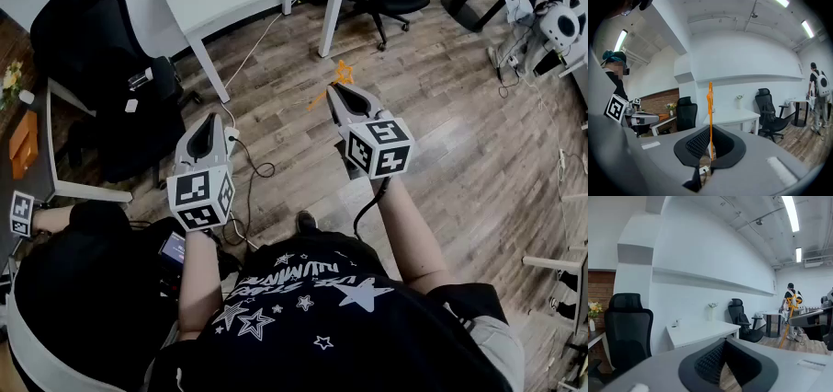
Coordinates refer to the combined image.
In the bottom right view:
Input: Would you say the point at column 729, row 329 is behind the point at column 720, row 262, depth-wise, from the camera's view?
Output: no
Input: Would you say the point at column 771, row 326 is behind the point at column 702, row 255, depth-wise, from the camera's view?
Output: yes
Input: Would you say the point at column 659, row 249 is behind the point at column 752, row 261, depth-wise, from the camera's view?
Output: no
Input: Estimate how far from the lens the point at column 750, row 264 is.
Output: 7.2 feet
Input: Tell me the distance between the point at column 720, row 262 and the point at column 729, row 329.
Output: 3.8 feet
